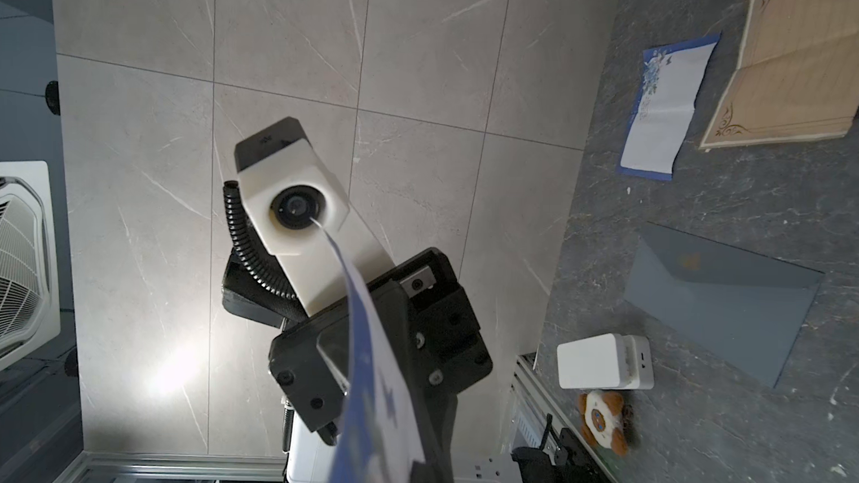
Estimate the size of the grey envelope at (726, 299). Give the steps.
Actual size ≈ 20.4 cm
Endpoints: (634, 260), (798, 330)
Size in pixels = √((798 - 634)² + (330 - 260)²) = 178 px
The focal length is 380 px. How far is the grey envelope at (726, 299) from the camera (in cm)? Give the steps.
Distance = focal length · actual size / size in pixels = 380 · 20.4 / 178 = 43.6 cm
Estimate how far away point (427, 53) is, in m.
0.692
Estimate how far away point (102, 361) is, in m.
0.754
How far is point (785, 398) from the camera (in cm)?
35.2
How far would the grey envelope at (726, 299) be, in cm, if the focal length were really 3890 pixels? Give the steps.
Distance = focal length · actual size / size in pixels = 3890 · 20.4 / 178 = 445.8 cm
